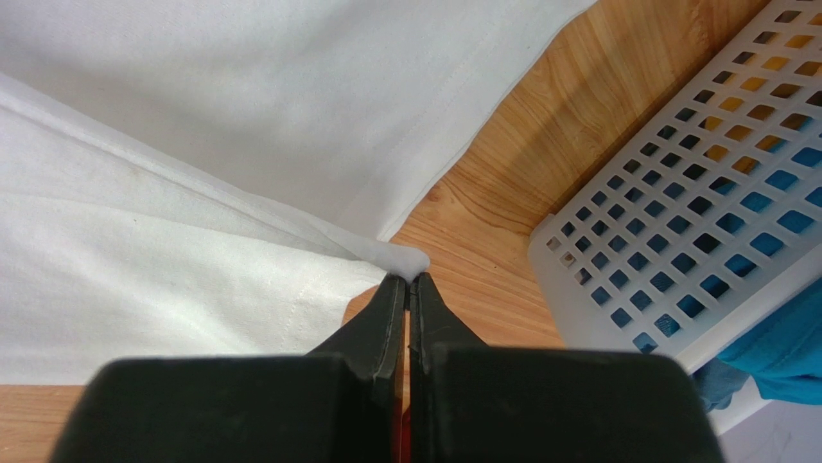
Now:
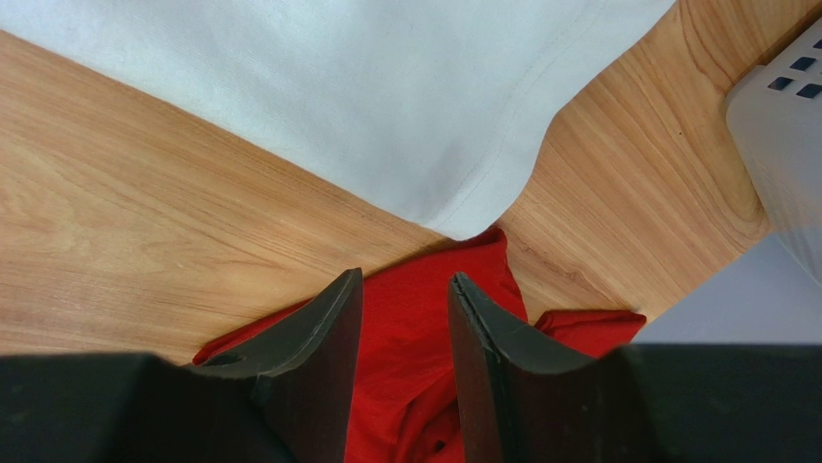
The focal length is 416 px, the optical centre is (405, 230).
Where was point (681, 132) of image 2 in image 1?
[495, 266]
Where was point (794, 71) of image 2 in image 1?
[562, 234]
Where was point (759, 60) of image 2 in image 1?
[550, 210]
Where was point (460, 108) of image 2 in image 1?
[253, 303]
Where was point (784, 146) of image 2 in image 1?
[553, 302]
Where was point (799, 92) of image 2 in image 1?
[562, 257]
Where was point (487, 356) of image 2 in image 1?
on the gripper
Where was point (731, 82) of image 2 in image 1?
[529, 227]
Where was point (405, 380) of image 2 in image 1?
out of view
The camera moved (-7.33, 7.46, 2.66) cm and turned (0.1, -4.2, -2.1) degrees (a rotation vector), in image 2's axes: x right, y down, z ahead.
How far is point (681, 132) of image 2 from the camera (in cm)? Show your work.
Same point in image 1: (495, 266)
Lens distortion: small
Corrected for the turn = (495, 266) rotated by (-0.1, 4.2, 2.1) degrees = (526, 271)
Disparity in x = 526 - 681 = -155 px
Pixels from centre = 526 - 405 = 121 px
Depth = (focal length * move right - pixels from centre * move ahead) / disparity = (416 * (-7.33) - 121 * 2.66) / (-155) = (-3049.28 - 321.86) / (-155) = -3371.14 / (-155) = 21.7 cm
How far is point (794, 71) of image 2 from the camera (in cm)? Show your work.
Same point in image 1: (562, 234)
Lens distortion: small
Corrected for the turn = (562, 234) rotated by (-0.1, 4.2, 2.1) degrees = (598, 241)
Disparity in x = 598 - 794 = -196 px
Pixels from centre = 598 - 405 = 193 px
Depth = (focal length * move right - pixels from centre * move ahead) / disparity = (416 * (-7.33) - 193 * 2.66) / (-196) = (-3049.28 - 513.38) / (-196) = -3562.66 / (-196) = 18.2 cm
